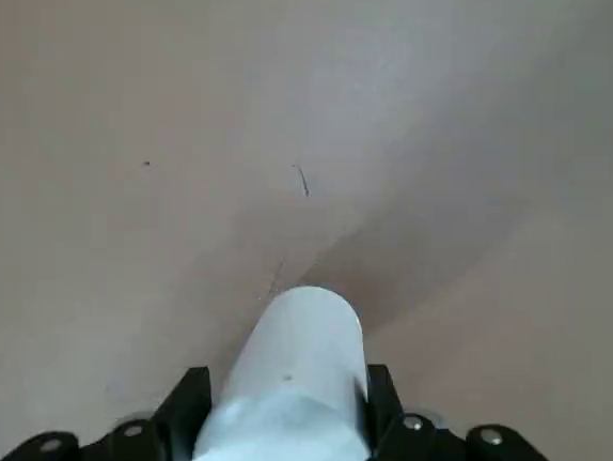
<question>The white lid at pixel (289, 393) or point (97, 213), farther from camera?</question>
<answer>point (97, 213)</answer>
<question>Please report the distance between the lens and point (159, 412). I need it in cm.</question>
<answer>about 11.5 centimeters</answer>
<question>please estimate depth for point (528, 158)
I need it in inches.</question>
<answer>about 9.7 inches</answer>
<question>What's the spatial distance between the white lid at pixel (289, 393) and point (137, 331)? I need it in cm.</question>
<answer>about 18.7 centimeters</answer>
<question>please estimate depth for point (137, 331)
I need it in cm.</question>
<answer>about 26.8 centimeters</answer>
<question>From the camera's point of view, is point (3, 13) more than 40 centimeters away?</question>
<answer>nope</answer>
